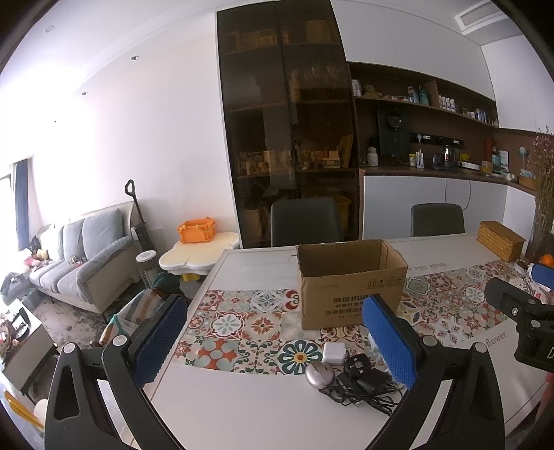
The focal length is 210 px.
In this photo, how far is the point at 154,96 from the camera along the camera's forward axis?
1454 millimetres

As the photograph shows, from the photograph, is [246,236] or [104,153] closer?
[246,236]

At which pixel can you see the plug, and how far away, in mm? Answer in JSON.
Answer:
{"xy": [360, 372], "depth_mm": 302}

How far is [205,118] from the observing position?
5.046 ft

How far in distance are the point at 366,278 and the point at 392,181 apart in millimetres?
1030

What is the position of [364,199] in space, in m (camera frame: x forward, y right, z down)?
(1.216, 0.553, -0.220)

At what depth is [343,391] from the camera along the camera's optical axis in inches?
10.81

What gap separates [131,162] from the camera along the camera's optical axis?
67.23 inches

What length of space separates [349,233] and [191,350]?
134.7 cm

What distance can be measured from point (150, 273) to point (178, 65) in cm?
187.8

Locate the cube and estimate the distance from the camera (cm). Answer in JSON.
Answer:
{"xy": [334, 352], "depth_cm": 35.2}

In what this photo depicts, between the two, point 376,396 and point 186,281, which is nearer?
point 376,396

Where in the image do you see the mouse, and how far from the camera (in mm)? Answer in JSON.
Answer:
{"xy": [319, 375], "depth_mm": 311}

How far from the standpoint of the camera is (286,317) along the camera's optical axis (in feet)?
1.65

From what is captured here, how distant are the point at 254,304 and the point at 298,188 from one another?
1002 millimetres

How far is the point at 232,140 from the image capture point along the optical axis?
127.7cm

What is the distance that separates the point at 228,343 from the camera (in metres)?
0.43

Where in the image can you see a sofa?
(87, 256)

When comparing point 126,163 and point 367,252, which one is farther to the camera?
point 126,163

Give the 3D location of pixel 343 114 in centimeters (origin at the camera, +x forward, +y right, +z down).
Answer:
(115.4, 44.2, -77.2)

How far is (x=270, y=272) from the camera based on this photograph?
71.2cm
